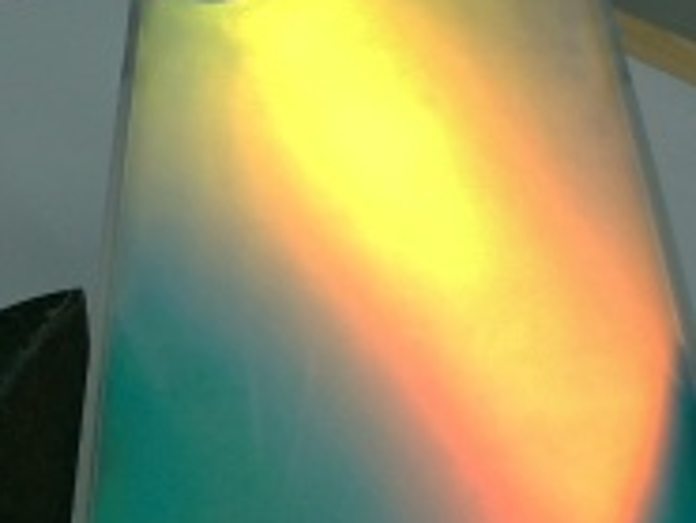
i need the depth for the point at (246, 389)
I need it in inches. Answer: 3.3 inches
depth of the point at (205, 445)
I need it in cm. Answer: 8.1 centimeters
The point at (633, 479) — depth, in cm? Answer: 8.0 centimeters
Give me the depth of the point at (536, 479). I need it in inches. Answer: 3.1 inches
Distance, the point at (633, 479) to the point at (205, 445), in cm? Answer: 4.2 centimeters
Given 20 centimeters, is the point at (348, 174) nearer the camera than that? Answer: yes
